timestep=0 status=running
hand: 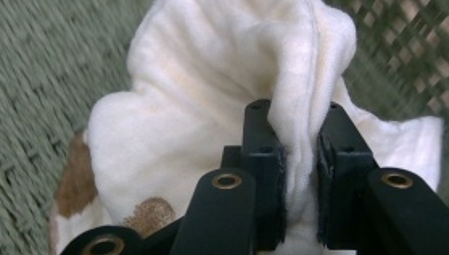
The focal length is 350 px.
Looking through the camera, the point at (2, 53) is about 166 mm away.
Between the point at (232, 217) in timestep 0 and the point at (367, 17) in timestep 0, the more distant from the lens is the point at (367, 17) in timestep 0.
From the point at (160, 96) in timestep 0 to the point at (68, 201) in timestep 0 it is 55 mm.
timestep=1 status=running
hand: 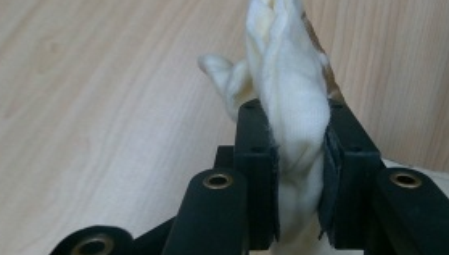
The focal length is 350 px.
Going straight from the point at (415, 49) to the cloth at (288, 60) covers 201 mm.
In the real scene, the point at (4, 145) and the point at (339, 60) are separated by 239 mm, point to point.
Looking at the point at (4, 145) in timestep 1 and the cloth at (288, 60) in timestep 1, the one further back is the point at (4, 145) in timestep 1.
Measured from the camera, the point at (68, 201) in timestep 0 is 141 mm away.
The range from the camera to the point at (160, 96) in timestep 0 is 127 mm.
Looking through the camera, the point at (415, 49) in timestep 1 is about 252 mm away.
